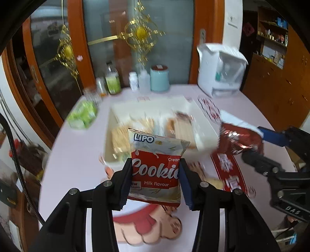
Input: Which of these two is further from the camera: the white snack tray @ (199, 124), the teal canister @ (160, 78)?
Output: the teal canister
